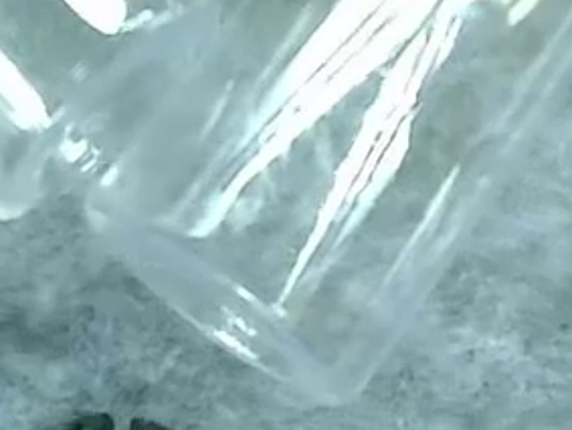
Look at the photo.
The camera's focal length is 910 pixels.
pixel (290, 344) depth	138 millimeters
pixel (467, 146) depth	149 millimeters
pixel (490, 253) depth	147 millimeters
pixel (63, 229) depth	135 millimeters
